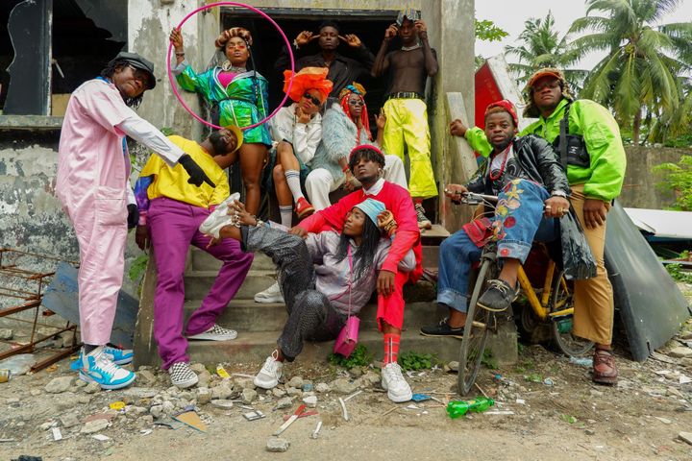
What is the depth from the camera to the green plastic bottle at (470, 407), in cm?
301.0
